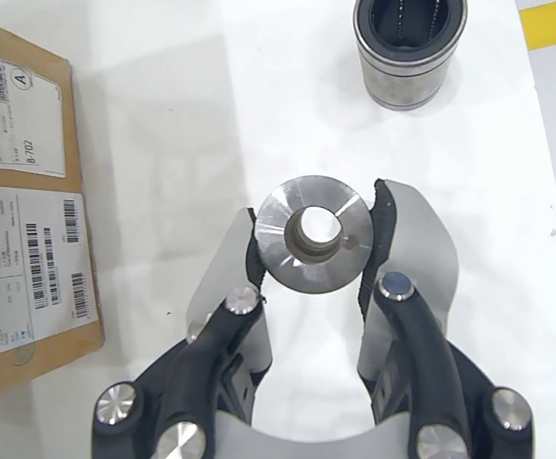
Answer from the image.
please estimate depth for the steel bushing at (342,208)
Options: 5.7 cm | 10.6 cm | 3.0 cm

10.6 cm

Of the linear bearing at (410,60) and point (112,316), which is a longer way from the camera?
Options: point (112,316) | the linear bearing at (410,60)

point (112,316)

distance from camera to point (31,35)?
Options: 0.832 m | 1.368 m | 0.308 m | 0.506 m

0.308 m

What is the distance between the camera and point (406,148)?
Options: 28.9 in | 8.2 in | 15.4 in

8.2 in

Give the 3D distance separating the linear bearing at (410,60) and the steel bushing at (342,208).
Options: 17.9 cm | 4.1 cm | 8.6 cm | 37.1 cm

8.6 cm

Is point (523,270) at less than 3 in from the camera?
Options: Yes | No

No

